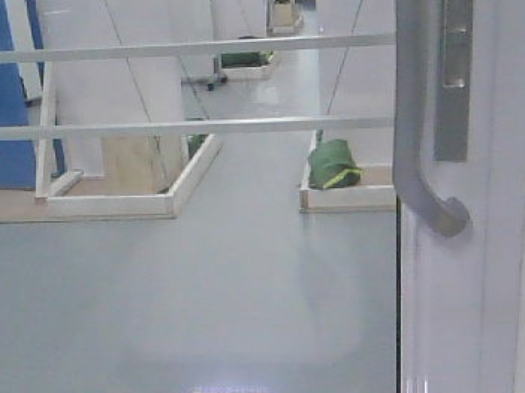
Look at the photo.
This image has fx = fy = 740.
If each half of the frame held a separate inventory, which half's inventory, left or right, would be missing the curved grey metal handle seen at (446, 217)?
left

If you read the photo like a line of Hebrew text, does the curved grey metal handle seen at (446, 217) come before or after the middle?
before

